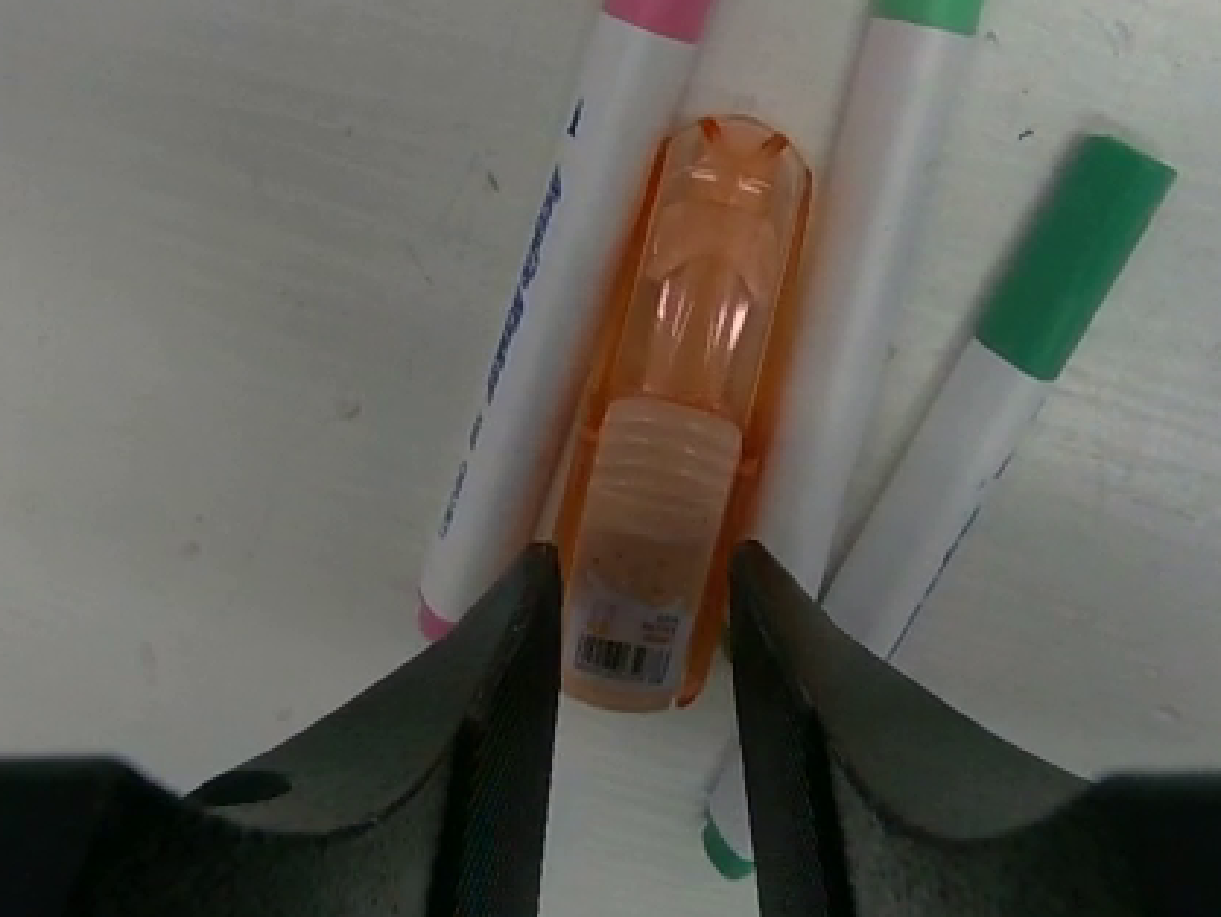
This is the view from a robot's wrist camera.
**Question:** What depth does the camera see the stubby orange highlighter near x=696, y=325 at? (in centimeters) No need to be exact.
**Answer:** 15 cm or so.

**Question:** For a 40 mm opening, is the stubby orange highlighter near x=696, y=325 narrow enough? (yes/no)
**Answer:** Yes.

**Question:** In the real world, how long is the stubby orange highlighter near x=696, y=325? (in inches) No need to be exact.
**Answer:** About 3 in.

